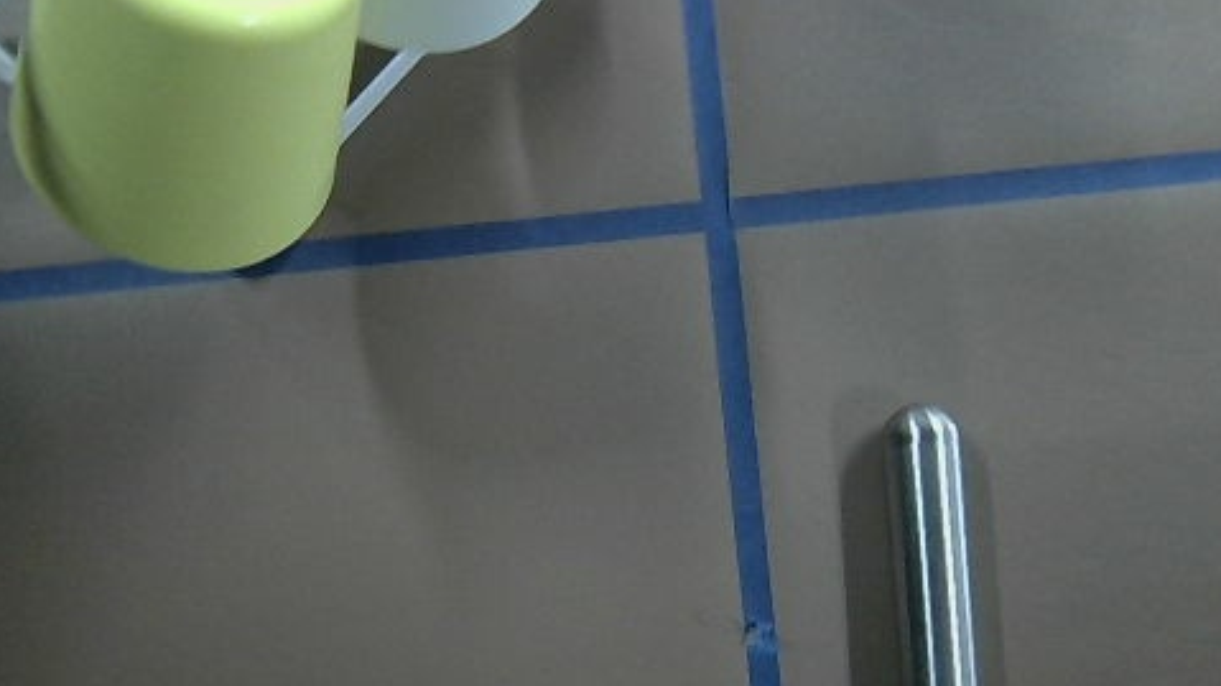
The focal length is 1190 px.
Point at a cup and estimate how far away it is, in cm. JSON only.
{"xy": [179, 93], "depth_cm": 23.4}
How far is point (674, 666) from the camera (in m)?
0.377
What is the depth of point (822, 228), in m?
0.374
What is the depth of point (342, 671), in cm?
37.6
